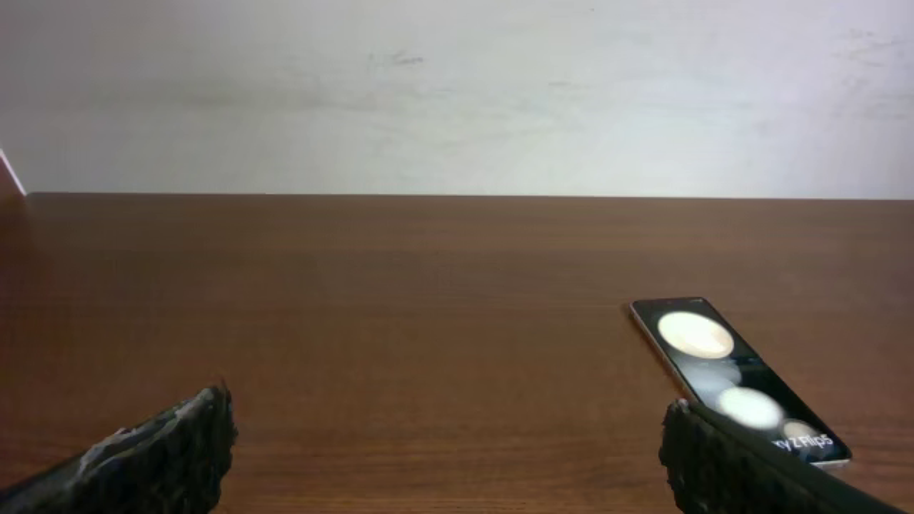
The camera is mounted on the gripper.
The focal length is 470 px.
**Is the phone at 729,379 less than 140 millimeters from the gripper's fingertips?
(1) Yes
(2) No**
2

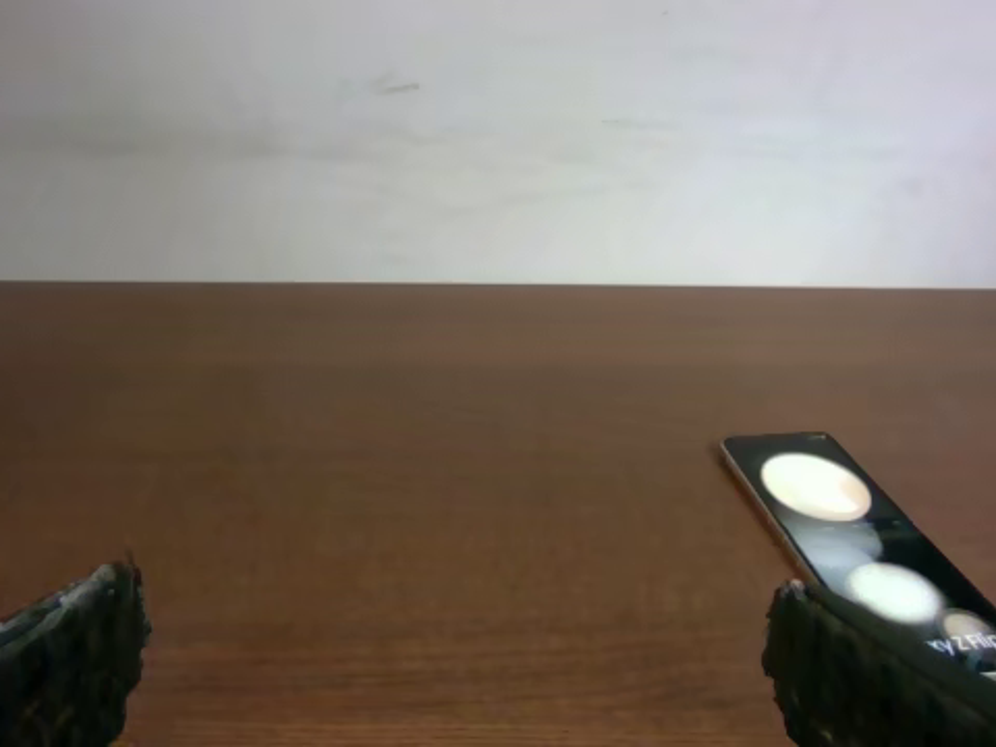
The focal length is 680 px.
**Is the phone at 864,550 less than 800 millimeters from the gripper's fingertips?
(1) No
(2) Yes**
2

